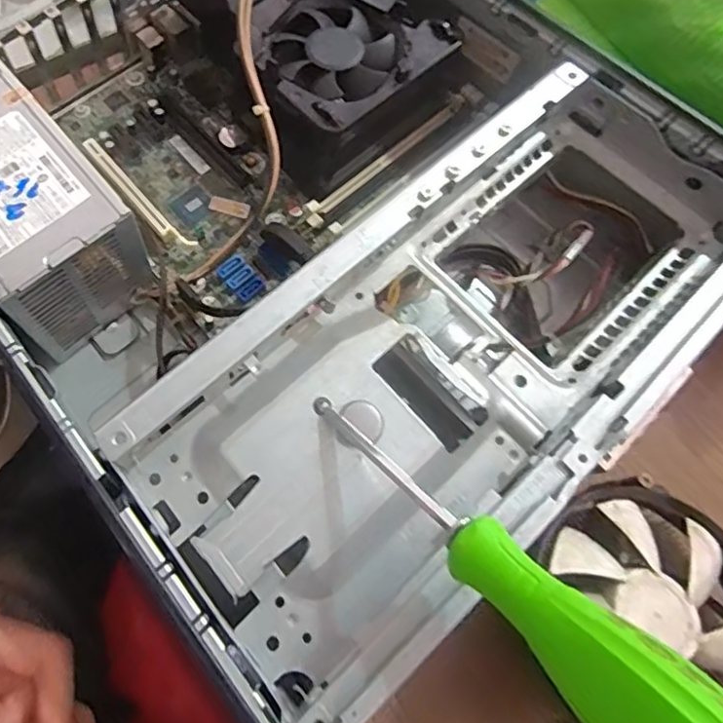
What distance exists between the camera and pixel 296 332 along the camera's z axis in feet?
0.963

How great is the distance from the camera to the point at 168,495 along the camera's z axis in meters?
0.265

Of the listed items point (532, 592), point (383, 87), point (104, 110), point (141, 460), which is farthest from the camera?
point (104, 110)

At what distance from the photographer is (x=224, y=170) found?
374mm

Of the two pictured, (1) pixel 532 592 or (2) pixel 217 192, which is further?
(2) pixel 217 192

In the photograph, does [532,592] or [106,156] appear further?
[106,156]

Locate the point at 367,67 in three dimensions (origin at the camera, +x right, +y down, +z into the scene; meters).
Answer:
(0.004, -0.177, 0.344)

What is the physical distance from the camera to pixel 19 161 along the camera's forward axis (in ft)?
0.850

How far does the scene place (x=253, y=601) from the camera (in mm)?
262

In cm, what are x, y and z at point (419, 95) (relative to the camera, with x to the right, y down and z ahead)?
(3.9, -18.4, 40.5)

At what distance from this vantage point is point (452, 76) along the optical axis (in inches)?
15.98

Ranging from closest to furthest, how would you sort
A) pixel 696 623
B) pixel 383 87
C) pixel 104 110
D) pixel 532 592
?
1. pixel 532 592
2. pixel 696 623
3. pixel 383 87
4. pixel 104 110

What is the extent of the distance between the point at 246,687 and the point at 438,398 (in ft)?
0.461

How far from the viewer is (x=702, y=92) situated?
368 millimetres

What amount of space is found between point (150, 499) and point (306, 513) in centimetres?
6.7

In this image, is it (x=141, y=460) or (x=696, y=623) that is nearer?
(x=141, y=460)

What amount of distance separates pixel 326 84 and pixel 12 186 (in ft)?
0.620

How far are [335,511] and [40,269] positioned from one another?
6.51 inches

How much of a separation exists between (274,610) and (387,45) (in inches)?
12.12

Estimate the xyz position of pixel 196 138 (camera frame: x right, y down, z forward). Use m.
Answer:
(-0.112, -0.151, 0.379)

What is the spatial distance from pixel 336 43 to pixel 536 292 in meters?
0.196

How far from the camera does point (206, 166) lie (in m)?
0.374

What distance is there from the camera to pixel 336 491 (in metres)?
0.271
